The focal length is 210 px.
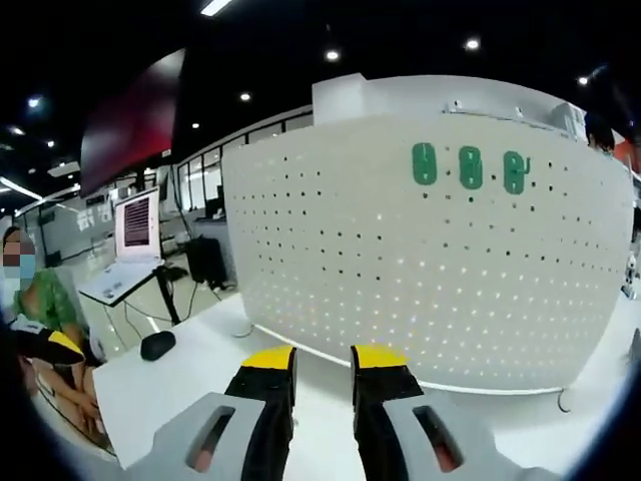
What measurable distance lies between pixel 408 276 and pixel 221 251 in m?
2.44

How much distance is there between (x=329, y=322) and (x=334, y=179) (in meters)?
0.21

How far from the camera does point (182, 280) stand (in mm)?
2446

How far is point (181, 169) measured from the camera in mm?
4954

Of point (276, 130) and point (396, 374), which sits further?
point (276, 130)

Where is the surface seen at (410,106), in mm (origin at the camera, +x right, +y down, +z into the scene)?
(1060, -1734, 2022)

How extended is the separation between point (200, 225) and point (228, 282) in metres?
0.81

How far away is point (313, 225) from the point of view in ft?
0.92

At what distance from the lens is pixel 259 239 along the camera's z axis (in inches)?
13.63

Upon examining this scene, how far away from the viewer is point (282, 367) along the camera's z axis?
0.08 meters

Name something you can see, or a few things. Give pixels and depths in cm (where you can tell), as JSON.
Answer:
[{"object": "monitor", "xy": [137, 225]}, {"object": "black mouse", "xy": [157, 345], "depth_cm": 31.1}]

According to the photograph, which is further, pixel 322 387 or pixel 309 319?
pixel 309 319

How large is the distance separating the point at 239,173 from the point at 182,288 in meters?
2.59

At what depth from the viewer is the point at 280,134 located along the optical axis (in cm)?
26.6

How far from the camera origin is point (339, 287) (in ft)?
0.94

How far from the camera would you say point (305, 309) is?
1.100 ft

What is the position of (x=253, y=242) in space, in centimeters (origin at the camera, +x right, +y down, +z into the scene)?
(-12.2, -1.0, 35.6)

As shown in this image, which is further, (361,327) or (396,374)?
(361,327)
